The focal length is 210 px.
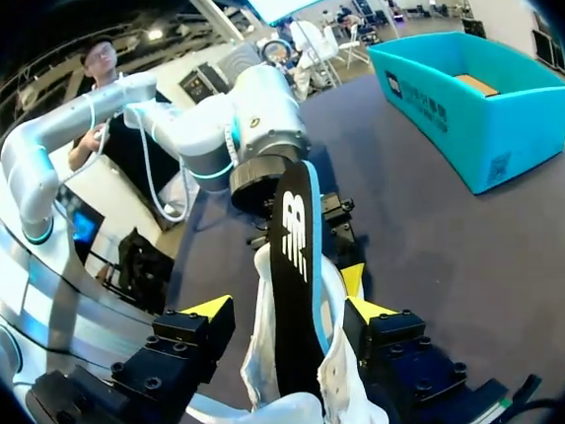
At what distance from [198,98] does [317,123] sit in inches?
199.19

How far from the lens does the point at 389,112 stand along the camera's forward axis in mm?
379

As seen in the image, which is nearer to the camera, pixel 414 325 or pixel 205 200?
pixel 414 325

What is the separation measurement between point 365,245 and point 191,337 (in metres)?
0.23

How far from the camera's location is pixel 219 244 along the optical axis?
42.4 cm

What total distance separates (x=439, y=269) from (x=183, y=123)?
0.41 metres

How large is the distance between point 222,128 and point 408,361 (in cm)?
32.5

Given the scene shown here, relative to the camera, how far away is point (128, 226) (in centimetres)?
243.1

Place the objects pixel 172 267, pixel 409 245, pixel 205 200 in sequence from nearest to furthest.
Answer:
1. pixel 409 245
2. pixel 205 200
3. pixel 172 267

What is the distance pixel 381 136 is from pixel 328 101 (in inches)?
11.85

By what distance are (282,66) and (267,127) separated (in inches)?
116.91

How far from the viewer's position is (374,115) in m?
0.40

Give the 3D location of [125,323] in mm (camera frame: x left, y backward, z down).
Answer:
(570, -503, 388)

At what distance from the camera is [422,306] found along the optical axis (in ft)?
0.54

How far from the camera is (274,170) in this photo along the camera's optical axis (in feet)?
0.57

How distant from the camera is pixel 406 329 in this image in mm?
68

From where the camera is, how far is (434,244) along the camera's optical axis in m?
0.19

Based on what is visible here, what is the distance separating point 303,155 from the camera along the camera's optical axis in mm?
254

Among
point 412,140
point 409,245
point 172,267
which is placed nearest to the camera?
point 409,245

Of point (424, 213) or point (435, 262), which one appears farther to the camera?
point (424, 213)

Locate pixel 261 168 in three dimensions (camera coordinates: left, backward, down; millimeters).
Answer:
(18, -176, -38)

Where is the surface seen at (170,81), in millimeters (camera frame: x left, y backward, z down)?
(2664, -3658, -3111)

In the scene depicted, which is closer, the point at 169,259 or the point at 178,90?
the point at 169,259
